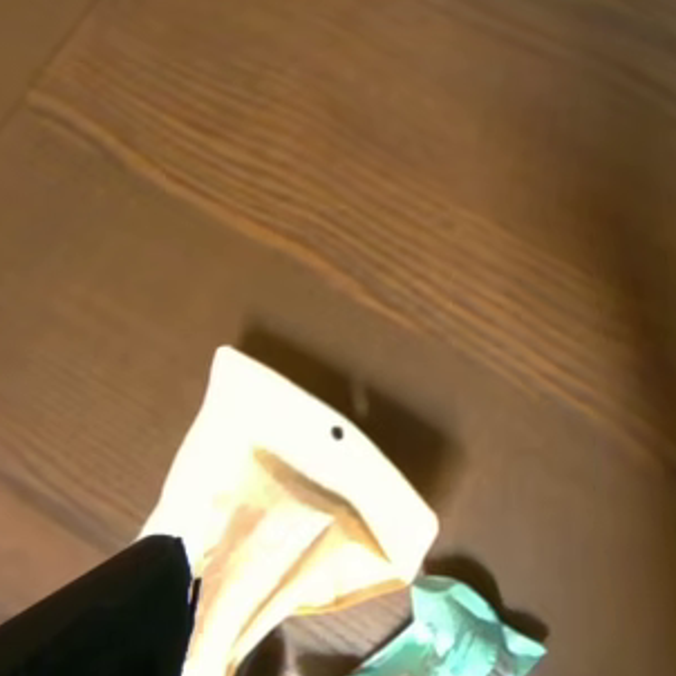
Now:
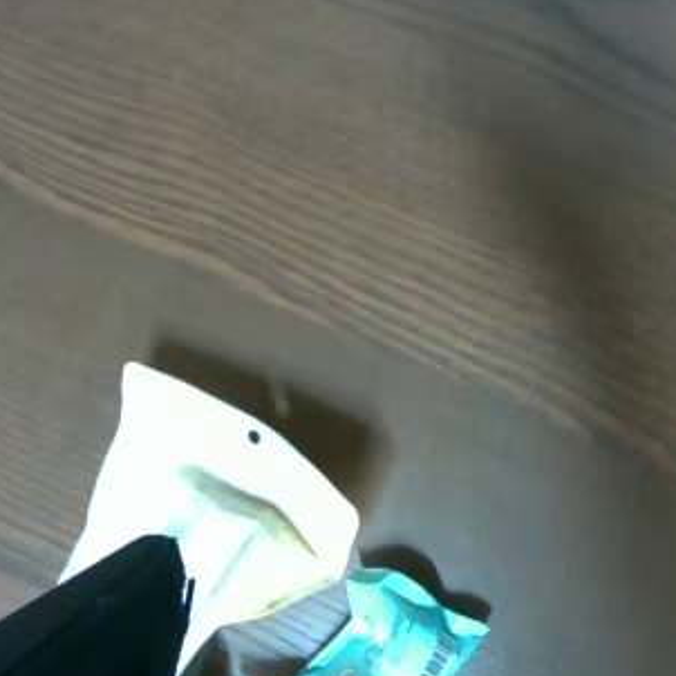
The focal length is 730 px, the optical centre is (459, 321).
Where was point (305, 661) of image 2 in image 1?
[359, 660]
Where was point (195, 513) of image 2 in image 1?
[270, 502]
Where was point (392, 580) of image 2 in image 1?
[457, 591]
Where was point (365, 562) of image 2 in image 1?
[429, 570]
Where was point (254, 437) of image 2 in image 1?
[337, 433]
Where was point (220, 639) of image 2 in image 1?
[280, 629]
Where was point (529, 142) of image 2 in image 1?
[630, 172]
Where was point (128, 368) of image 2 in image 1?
[220, 351]
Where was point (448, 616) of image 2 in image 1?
[507, 633]
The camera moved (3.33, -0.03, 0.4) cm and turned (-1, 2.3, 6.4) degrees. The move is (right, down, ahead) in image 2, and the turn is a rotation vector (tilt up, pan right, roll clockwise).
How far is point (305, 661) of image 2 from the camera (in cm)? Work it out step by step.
Match in image 1: (359, 660)
Lens distortion: small
Without the rotation = (359, 660) rotated by (1, -2.3, -6.4) degrees = (368, 657)
Parallax in x = 368 - 305 = 63 px
Pixels from centre = 368 - 459 = -91 px
Depth = (focal length * move right - pixels from centre * move ahead) / parallax = (730 * 3.33 - (-91) * 0.4) / 63 = (2430.9 - (-36.4)) / 63 = 2467.3 / 63 = 39.2 cm
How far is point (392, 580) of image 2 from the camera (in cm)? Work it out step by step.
Match in image 1: (457, 591)
Lens distortion: small
Without the rotation = (457, 591) rotated by (1, -2.3, -6.4) degrees = (457, 577)
Parallax in x = 457 - 392 = 65 px
Pixels from centre = 457 - 459 = -2 px
Depth = (focal length * move right - pixels from centre * move ahead) / parallax = (730 * 3.33 - (-2) * 0.4) / 65 = (2430.9 - (-0.8)) / 65 = 2431.7 / 65 = 37.4 cm
